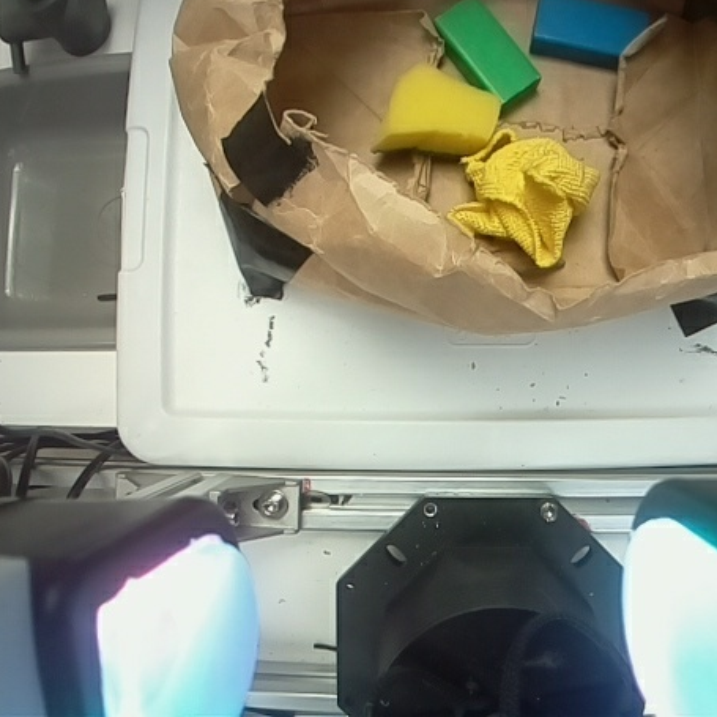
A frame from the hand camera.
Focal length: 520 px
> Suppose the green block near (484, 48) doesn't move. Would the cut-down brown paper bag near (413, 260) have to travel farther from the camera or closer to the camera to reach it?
farther
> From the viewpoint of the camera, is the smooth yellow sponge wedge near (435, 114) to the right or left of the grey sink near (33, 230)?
right
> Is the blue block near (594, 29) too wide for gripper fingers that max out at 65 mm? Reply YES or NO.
NO
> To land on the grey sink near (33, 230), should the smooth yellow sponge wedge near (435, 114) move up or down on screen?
down
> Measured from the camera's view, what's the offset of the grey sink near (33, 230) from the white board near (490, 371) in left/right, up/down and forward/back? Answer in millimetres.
321 mm to the left, 98 mm up and 78 mm forward
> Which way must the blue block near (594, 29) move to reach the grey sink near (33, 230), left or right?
left
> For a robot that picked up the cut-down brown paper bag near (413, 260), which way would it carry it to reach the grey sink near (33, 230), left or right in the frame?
left
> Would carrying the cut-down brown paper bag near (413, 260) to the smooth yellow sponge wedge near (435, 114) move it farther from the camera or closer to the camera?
farther
